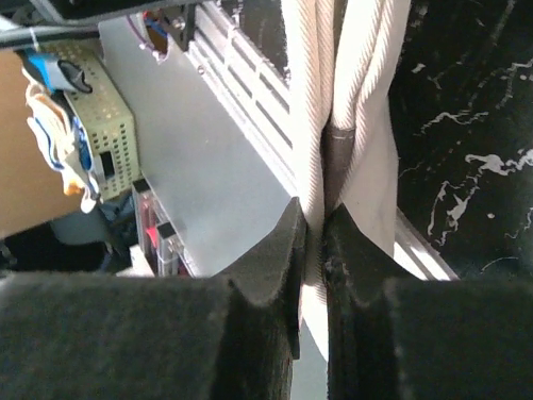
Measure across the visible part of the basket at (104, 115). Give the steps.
True span ≈ 8.1 cm
Opposite edges: (80, 122), (126, 104)
Apparent span = √((126 - 80)² + (122 - 104)²) = 49 px
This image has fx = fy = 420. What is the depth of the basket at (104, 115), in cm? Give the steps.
Depth = focal length · true span / apparent span = 420 · 8.1 / 49 = 69.4 cm
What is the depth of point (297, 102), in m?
0.101
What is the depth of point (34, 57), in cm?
69.0
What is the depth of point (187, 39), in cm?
43.6
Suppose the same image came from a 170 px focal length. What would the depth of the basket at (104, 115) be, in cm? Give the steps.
Depth = focal length · true span / apparent span = 170 · 8.1 / 49 = 28.1 cm
